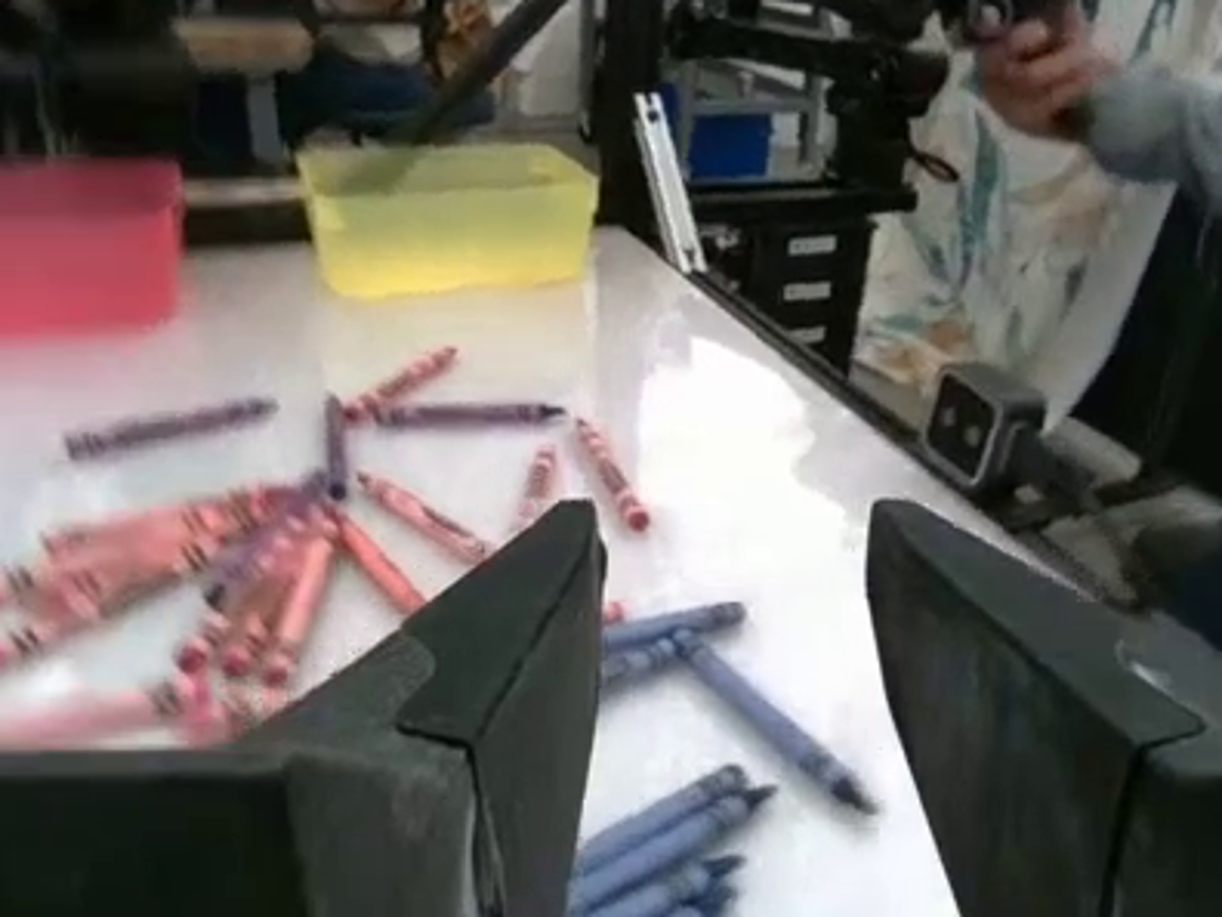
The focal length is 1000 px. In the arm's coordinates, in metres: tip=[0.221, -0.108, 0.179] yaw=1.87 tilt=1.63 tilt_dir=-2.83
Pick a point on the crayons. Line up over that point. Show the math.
Crayons: pixel (266, 569)
Where the gripper would land: below the image
Error right in the image ~ -0.140 m
Error up in the image ~ 0.236 m
Image right, in the arm's axes = (cos(yaw), sin(yaw)) = (cos(1.87), sin(1.87)) = (-0.295, 0.956)
Image up, in the arm's axes = (-sin(yaw), cos(yaw)) = (-0.956, -0.295)
Move = error right * image right + error up * image up = -0.140 * (-0.295, 0.956) + 0.236 * (-0.956, -0.295) = (-0.184, -0.203) m
New position = tip + move = (0.221, -0.108) + (-0.184, -0.203) = (0.037, -0.311) m
Distance to move = sqrt((-0.184)**2 + (-0.203)**2) = 0.274 m
Lined up before moving (within 0.02 m)? 0.274 >= 0.02, so no
